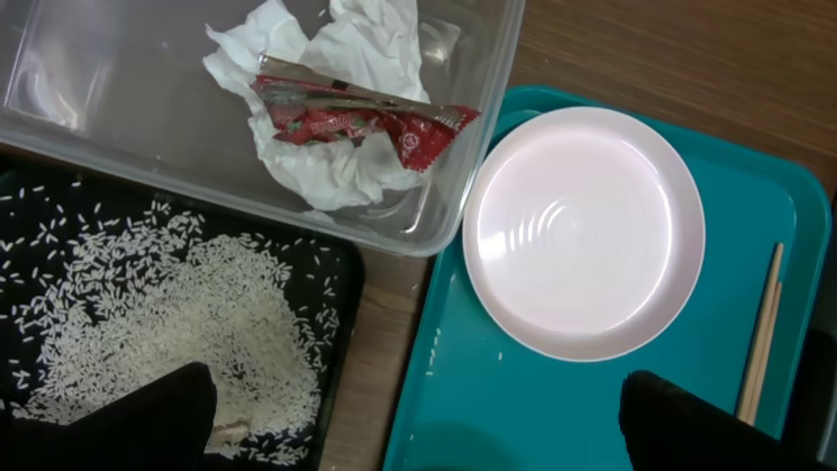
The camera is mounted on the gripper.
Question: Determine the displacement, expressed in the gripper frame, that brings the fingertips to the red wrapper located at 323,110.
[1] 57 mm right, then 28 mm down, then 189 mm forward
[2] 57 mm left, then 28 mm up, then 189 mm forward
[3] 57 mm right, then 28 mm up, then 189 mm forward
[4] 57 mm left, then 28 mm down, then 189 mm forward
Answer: 2

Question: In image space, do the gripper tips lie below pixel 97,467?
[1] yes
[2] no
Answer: 2

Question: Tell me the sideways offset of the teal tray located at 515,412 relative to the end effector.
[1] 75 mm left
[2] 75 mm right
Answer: 2

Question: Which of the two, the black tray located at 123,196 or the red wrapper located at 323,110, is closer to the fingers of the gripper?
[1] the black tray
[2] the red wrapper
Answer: 2

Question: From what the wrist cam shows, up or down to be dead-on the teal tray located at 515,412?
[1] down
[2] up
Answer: 1

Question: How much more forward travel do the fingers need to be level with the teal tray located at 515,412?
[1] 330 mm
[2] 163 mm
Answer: 2

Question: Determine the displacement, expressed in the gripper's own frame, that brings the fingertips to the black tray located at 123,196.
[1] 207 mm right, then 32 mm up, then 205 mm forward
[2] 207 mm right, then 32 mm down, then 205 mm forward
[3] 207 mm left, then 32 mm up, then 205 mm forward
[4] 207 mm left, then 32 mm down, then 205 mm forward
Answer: 4

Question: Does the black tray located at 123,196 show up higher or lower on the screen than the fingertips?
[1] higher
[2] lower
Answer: 1

